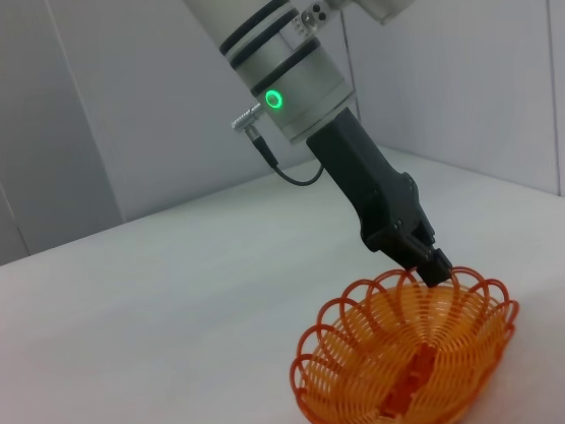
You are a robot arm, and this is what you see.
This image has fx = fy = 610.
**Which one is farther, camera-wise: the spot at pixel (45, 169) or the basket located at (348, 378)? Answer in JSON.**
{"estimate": "spot at pixel (45, 169)"}

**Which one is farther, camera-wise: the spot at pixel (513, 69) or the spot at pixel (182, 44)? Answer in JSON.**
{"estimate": "spot at pixel (182, 44)"}

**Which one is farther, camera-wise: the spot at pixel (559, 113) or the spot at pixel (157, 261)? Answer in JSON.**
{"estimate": "spot at pixel (157, 261)"}

